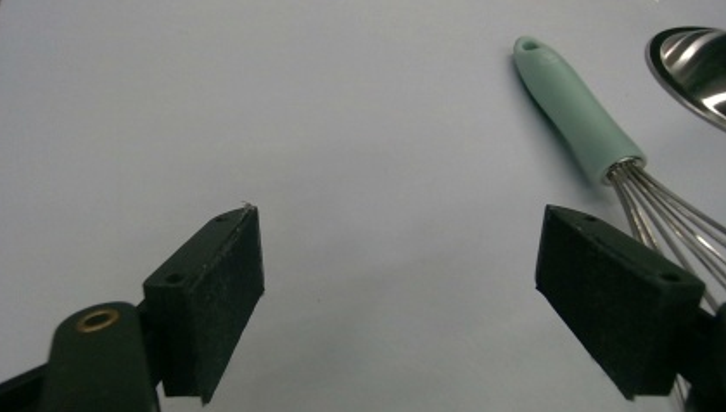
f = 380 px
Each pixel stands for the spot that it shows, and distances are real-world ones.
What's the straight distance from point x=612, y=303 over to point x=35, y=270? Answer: Going straight from point x=612, y=303 to point x=35, y=270 covers 7.5 in.
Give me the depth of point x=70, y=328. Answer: The estimated depth of point x=70, y=328 from the camera is 2.4 in.
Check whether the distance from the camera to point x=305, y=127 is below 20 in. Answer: yes
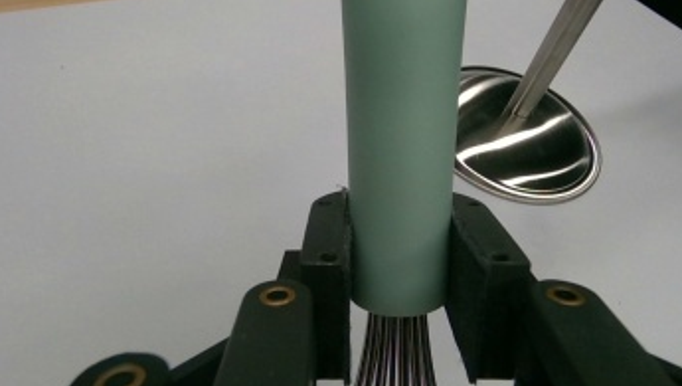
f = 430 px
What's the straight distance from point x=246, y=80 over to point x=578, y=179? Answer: Going straight from point x=246, y=80 to point x=578, y=179 covers 10.1 in.
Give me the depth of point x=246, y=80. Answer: The estimated depth of point x=246, y=80 from the camera is 13.0 in.
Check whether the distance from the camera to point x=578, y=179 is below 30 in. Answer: yes
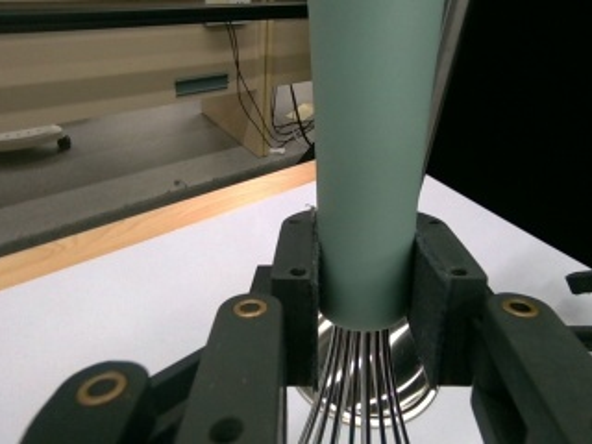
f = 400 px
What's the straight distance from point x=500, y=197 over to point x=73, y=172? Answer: Going straight from point x=500, y=197 to point x=73, y=172 covers 63.5 in.
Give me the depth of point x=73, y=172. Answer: The estimated depth of point x=73, y=172 from the camera is 66.5 in.
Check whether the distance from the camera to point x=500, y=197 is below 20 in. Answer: no
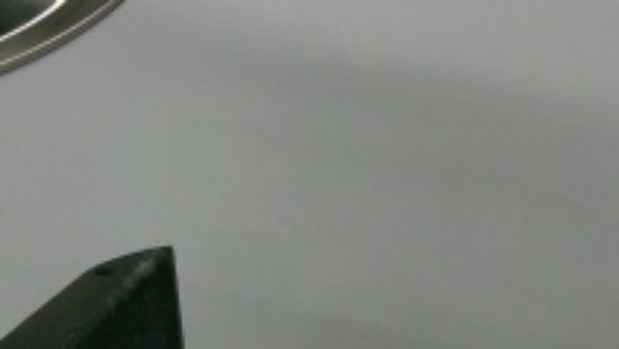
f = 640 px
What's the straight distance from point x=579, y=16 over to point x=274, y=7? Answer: Going straight from point x=579, y=16 to point x=274, y=7 covers 3.2 in.
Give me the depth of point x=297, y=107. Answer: The estimated depth of point x=297, y=107 from the camera is 6.1 in.
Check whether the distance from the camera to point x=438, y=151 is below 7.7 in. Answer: yes
